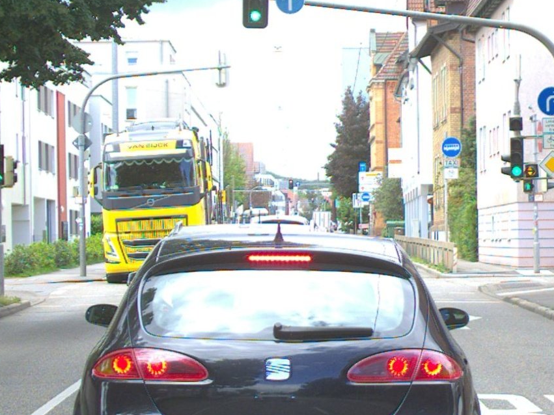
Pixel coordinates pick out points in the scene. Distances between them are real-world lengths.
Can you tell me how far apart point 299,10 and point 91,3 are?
1104cm

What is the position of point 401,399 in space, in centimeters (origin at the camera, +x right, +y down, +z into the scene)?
(50, 77, 895)

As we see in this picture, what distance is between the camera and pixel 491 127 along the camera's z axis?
78.8 m

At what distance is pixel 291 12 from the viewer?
4474 centimetres

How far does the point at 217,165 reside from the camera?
2142 inches

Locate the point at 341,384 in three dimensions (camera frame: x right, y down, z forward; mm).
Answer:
(258, 707, 8972)

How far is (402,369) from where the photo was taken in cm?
901

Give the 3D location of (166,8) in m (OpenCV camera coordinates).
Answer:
(-1.73, -3.08, 35.02)

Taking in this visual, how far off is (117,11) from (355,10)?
1140 centimetres

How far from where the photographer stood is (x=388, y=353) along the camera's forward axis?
29.5ft

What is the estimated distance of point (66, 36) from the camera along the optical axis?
114 feet

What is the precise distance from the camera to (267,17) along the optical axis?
147ft

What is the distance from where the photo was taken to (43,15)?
3263 cm

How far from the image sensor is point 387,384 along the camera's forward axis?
896 cm
